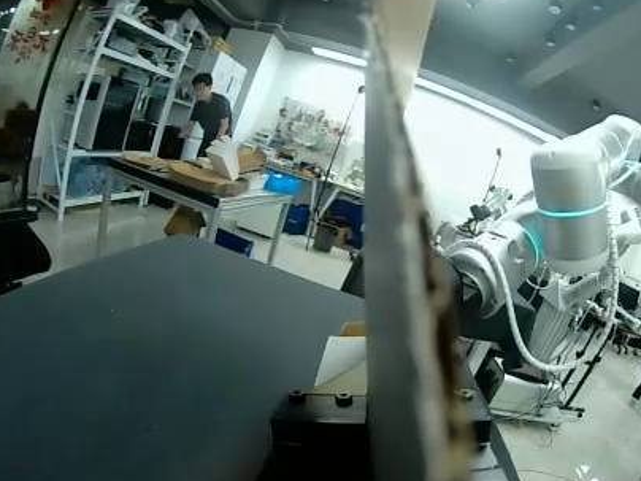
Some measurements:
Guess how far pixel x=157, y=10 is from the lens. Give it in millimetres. about 3296 mm
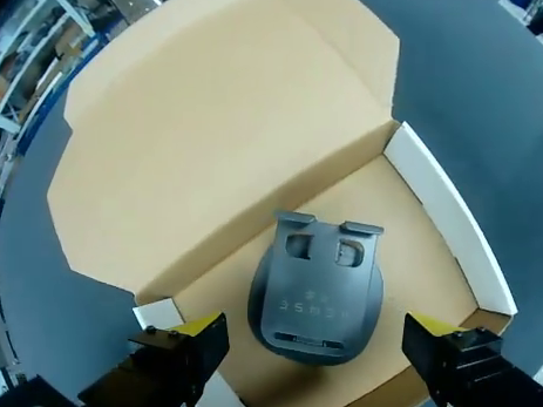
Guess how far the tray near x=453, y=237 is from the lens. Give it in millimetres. about 133 mm
